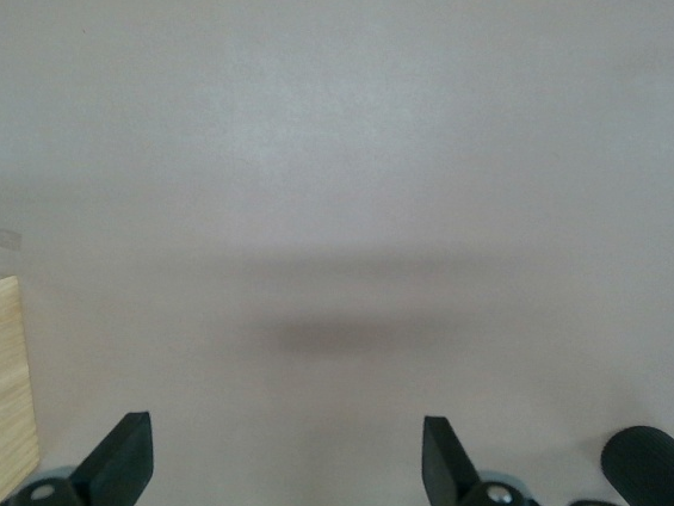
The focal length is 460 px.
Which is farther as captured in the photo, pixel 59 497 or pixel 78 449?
pixel 78 449

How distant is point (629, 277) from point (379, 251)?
304 millimetres

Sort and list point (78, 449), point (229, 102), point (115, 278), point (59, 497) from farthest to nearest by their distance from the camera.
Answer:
point (78, 449), point (115, 278), point (229, 102), point (59, 497)

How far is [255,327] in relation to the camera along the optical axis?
569 millimetres

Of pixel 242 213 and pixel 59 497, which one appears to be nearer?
pixel 59 497

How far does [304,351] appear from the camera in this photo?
0.575m

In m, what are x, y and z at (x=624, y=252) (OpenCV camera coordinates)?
(0.344, -0.001, 0.560)

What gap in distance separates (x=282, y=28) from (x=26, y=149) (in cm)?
33.0

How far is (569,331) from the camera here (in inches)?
22.65

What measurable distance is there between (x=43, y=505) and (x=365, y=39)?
1.689ft

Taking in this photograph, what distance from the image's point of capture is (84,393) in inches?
22.92

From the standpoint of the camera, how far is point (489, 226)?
1.810ft

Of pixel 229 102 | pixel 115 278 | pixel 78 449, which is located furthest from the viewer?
pixel 78 449

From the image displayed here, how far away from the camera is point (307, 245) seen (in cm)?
55.3

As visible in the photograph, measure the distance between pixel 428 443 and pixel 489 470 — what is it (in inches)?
21.44

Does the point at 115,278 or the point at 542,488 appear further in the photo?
the point at 542,488

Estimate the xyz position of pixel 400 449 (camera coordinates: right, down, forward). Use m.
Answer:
(0.082, 0.256, 0.600)

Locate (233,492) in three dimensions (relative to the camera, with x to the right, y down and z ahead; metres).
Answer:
(-0.140, 0.322, 0.609)

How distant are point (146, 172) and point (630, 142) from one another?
22.14 inches

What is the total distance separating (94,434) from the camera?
0.593 meters

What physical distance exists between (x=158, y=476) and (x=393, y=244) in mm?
439

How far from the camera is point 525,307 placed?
22.42 inches

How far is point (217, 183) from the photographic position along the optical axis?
53.8 centimetres
